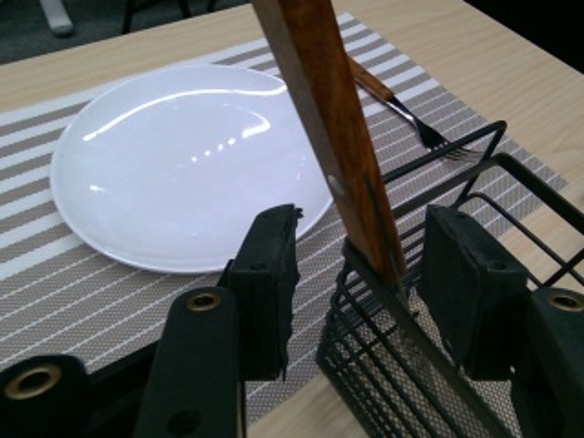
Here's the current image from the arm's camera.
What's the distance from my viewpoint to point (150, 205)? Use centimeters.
28.0 cm
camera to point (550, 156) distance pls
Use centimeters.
32.8 cm
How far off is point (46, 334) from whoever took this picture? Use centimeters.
23.2 cm
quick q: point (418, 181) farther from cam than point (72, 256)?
Yes
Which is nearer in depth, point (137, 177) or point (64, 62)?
Point (137, 177)
